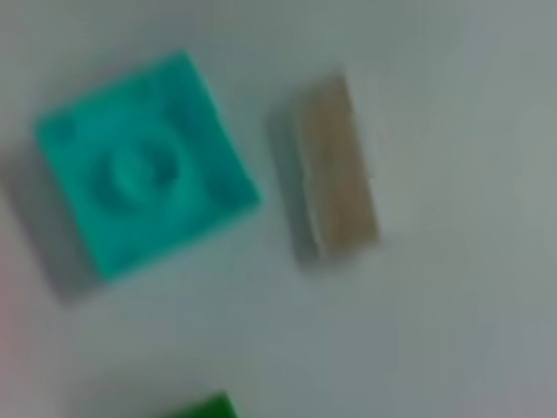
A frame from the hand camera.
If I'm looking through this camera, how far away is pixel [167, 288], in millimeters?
Estimated at 228 millimeters.
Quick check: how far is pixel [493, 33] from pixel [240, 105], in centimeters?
roughly 5.3 centimeters
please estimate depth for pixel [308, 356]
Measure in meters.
0.231 meters, roughly.
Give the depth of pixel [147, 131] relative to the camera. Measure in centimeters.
22.4 centimeters or so.
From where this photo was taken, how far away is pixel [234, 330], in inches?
That's 9.0 inches.
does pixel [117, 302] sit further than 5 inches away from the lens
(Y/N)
Y.
